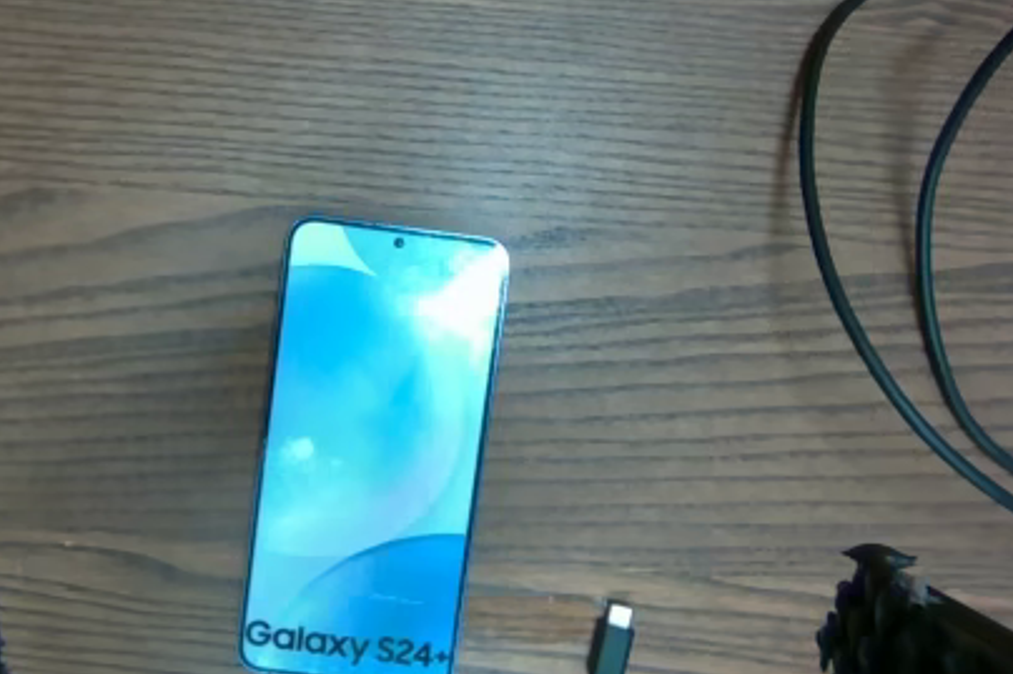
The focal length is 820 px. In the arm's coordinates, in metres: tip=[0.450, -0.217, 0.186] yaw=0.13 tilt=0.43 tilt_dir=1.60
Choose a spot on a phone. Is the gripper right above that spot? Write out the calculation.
Phone: pixel (392, 299)
Spot straight below the gripper: (363, 414)
Offset right in the image ≈ 0.009 m
Offset up in the image ≈ 0.038 m
Image right, in the arm's axes = (cos(yaw), sin(yaw)) = (cos(0.13), sin(0.13)) = (0.992, 0.130)
Image up, in the arm's axes = (-sin(yaw), cos(yaw)) = (-0.130, 0.992)
Move = offset right × image right + offset up × image up = 0.009 × (0.992, 0.130) + 0.038 × (-0.130, 0.992) = (0.004, 0.039) m
New position = tip + move = (0.450, -0.217) + (0.004, 0.039) = (0.454, -0.178) m
Distance to move = √(0.004² + 0.039²) = 0.039 m
Lined up (within 0.02 m)? 0.039 ≥ 0.02, so no
